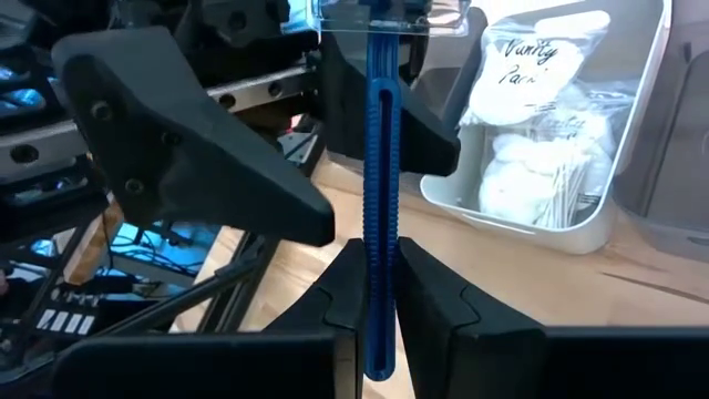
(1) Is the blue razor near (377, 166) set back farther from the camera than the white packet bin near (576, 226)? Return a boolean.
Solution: false
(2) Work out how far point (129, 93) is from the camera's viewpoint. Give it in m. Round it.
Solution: Looks like 0.09 metres.
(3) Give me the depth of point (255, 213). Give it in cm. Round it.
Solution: It's about 9 centimetres away.
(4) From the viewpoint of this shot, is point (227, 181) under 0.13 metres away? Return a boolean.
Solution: true
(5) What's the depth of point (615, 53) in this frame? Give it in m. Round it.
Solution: Roughly 0.31 metres from the viewpoint.
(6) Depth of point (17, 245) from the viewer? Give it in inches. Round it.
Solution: Approximately 4 inches.
